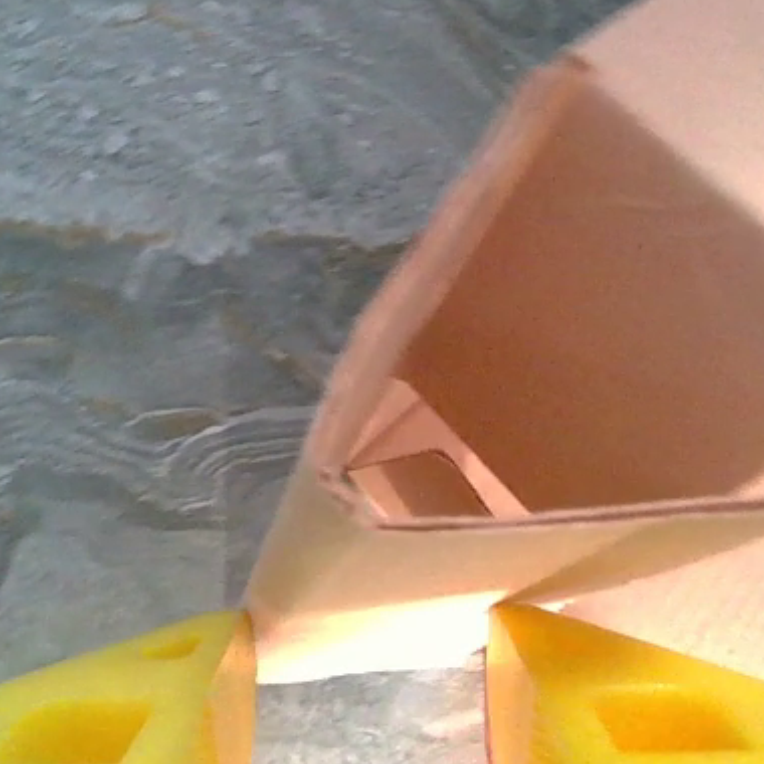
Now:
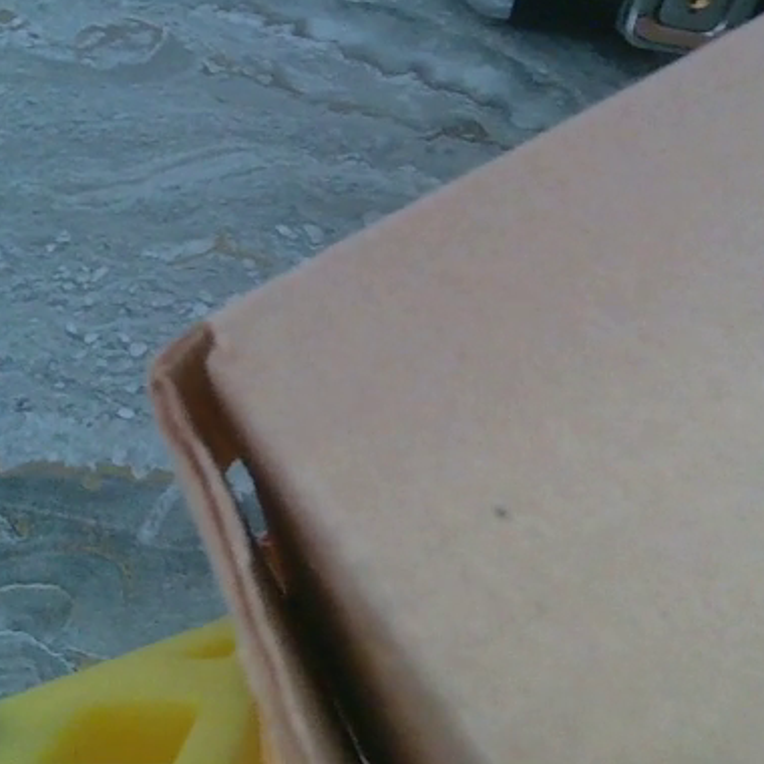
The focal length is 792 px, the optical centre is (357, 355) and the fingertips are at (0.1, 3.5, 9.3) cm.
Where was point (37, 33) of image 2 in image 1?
out of view
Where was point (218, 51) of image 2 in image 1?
out of view
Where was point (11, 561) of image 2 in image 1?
[1, 316]
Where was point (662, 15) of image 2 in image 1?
out of view
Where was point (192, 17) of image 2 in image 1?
out of view
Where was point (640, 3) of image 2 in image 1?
out of view
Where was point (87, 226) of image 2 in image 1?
out of view
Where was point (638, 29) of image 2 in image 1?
out of view
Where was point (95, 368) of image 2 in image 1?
[47, 128]
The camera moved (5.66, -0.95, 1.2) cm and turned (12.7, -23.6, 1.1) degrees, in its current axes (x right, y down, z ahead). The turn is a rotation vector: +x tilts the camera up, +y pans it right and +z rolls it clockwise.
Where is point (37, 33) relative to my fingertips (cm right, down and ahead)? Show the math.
Same point in image 1: out of view, so can't triangulate
Depth by eye ≈ 19.2 cm
Right of the camera ≈ -7.9 cm
Down from the camera ≈ -7.9 cm
Offset = (right, down, depth) - fingertips = (-7.9, -7.9, 19.2) - (0.1, 3.5, 9.3) = (-8.0, -11.4, 9.9) cm
Between the fingers? no
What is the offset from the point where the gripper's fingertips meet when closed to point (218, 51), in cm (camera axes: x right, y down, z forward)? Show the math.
Same point in image 1: out of view, so can't triangulate
Depth by eye ≈ 19.2 cm
Right of the camera = (x - centre x) * depth / focal length = (218 - 357) * 19.2 / 792 = -3.4 cm
Down from the camera = (y - centre y) * depth / focal length = (51 - 355) * 19.2 / 792 = -7.4 cm
Offset = (right, down, depth) - fingertips = (-3.4, -7.4, 19.2) - (0.1, 3.5, 9.3) = (-3.5, -10.9, 9.9) cm
Between the fingers? no
